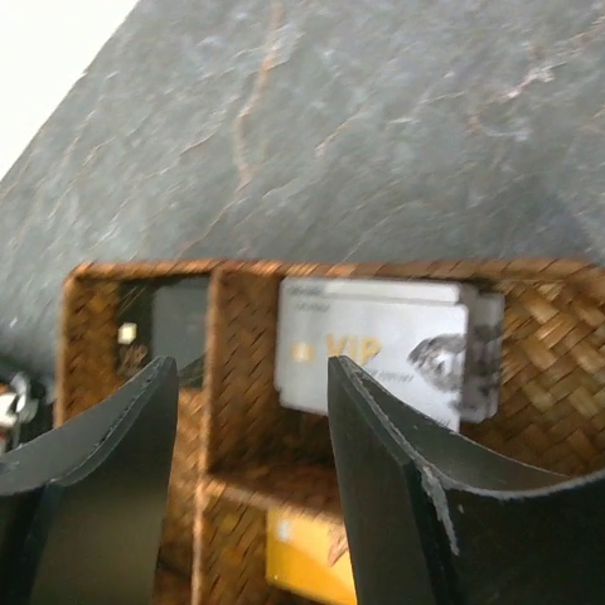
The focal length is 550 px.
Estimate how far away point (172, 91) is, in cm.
36.2
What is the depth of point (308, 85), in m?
0.300
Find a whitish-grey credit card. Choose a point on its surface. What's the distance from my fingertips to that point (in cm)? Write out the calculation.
Where the fingertips would meet: pixel (252, 367), depth ≈ 14.9 cm
Whitish-grey credit card: pixel (402, 337), depth ≈ 23.3 cm
Ahead = object depth − fingertip depth = 23.3 − 14.9 = 8.4 cm
Right of the fingertips ≈ 6.4 cm
Down from the fingertips ≈ -0.3 cm
Total distance = √(ahead² + right² + down²) = √(8.4² + 6.4² + (-0.3)²) = 10.6 cm
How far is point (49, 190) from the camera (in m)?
0.443
